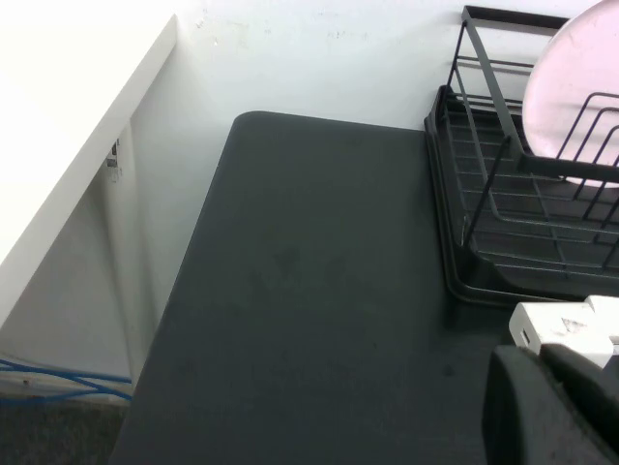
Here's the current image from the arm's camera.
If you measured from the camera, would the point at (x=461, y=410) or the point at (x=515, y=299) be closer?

The point at (x=461, y=410)

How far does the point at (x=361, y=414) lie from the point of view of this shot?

15.5 inches

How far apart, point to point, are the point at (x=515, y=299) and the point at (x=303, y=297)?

6.9 inches

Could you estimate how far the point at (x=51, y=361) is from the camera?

45.0 inches

